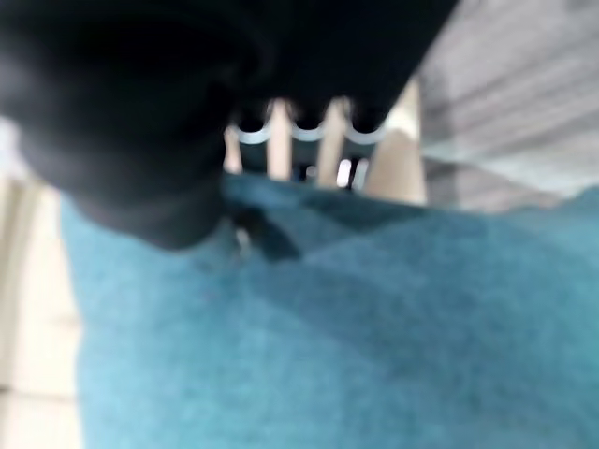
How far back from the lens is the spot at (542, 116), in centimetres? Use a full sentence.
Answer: The spot at (542, 116) lies at roughly 50.4 cm from the camera.
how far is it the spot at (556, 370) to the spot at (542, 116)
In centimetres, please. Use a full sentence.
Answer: Measured point to point, the spot at (556, 370) and the spot at (542, 116) are 57.9 cm apart.
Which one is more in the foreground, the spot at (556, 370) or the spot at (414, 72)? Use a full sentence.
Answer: Between the spot at (414, 72) and the spot at (556, 370), the nearer to the camera turns out to be the spot at (414, 72).
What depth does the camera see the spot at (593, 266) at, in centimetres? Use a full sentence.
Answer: In camera coordinates, the spot at (593, 266) has a depth of 12.4 cm.
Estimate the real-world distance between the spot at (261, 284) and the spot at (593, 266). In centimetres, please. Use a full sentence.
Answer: The distance from the spot at (261, 284) to the spot at (593, 266) is 14.1 cm.
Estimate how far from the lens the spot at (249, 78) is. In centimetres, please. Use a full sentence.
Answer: The spot at (249, 78) lies at roughly 6.5 cm from the camera.
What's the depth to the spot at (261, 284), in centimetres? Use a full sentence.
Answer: The distance from the camera to the spot at (261, 284) is 13.1 cm.
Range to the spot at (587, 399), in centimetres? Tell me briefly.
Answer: The camera depth at the spot at (587, 399) is 10.4 cm.
